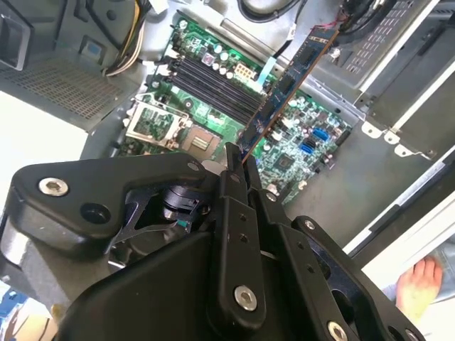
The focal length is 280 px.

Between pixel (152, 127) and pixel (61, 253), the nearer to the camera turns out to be pixel (61, 253).
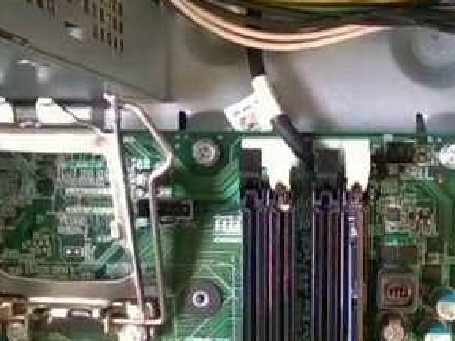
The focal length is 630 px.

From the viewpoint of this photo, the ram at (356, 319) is 16 centimetres away.
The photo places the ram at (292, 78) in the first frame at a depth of 14 centimetres.
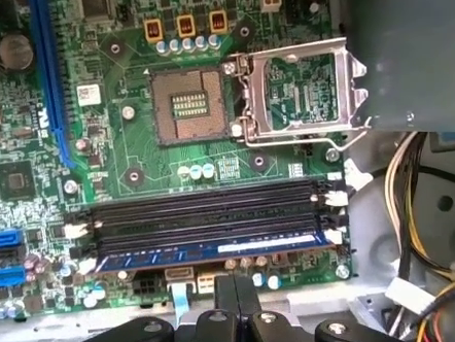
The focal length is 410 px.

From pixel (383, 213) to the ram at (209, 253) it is 11 centimetres.
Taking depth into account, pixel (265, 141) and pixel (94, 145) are 10 centimetres apart.
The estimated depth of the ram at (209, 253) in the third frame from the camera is 23 centimetres.
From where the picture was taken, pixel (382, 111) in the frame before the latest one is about 19 centimetres away.
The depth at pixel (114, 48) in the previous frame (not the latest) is 15 centimetres.
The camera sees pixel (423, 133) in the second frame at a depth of 18 centimetres.
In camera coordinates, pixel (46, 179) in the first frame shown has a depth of 7 centimetres.
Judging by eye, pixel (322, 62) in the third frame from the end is 29 centimetres from the camera.
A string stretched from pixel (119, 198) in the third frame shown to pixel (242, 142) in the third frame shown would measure 8 centimetres.
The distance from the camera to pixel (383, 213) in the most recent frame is 26 centimetres.
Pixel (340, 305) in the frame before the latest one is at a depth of 16 centimetres.
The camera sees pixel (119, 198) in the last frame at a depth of 24 centimetres.
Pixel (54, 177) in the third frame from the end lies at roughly 7 centimetres from the camera.
